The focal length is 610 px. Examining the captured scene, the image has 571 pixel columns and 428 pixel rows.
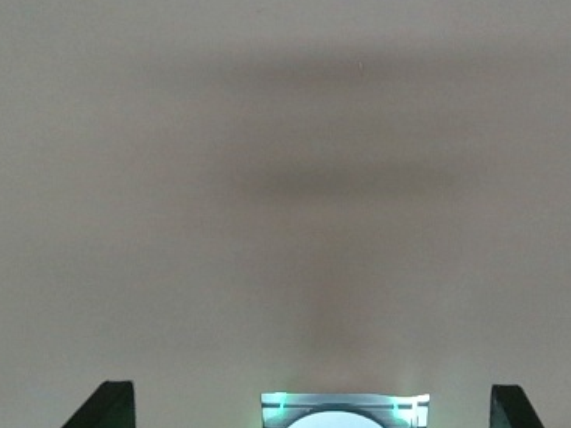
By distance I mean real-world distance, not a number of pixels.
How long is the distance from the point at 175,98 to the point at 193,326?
257mm

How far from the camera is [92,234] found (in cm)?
64.4

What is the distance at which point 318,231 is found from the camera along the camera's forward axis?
2.006 ft

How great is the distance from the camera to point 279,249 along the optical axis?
2.055ft

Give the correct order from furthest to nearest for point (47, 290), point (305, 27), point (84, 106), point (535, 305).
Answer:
1. point (47, 290)
2. point (535, 305)
3. point (84, 106)
4. point (305, 27)

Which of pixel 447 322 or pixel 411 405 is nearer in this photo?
pixel 447 322

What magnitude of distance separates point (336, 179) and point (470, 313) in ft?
0.69

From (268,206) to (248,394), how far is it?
0.25 m

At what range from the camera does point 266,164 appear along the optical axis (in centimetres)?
58.5

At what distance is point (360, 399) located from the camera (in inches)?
27.83

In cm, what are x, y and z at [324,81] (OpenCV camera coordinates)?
(3.6, -12.0, 54.0)

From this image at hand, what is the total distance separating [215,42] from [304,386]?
0.40 metres

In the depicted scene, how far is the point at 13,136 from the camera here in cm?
60.3

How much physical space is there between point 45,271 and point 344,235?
1.049ft

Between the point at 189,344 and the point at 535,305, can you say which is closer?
the point at 535,305

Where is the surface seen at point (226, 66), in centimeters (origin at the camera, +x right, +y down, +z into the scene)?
(-5.2, -13.4, 54.5)

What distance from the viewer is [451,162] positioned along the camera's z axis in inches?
22.06

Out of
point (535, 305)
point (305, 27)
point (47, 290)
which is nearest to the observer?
point (305, 27)

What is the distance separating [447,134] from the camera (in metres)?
0.55

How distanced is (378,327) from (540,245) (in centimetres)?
19.3

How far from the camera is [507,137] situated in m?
0.54

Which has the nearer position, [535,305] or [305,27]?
[305,27]

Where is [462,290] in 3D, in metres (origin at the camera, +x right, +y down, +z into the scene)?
(0.187, 0.080, 0.624)
